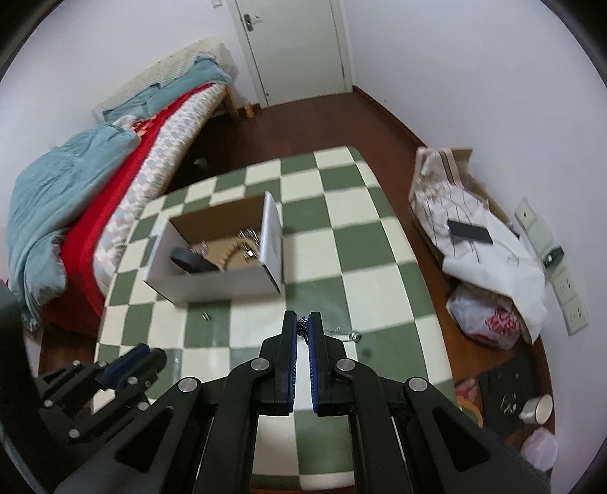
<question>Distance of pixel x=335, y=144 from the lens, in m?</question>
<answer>1.285 meters</answer>
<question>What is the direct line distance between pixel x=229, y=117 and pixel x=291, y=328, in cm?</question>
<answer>245.9 centimeters</answer>
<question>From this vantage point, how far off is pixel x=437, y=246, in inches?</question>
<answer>23.8 inches</answer>
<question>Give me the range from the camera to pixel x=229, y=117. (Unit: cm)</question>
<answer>195.6 centimeters</answer>
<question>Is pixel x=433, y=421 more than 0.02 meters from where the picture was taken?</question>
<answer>yes</answer>
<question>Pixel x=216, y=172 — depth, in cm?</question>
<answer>135.0 centimeters</answer>
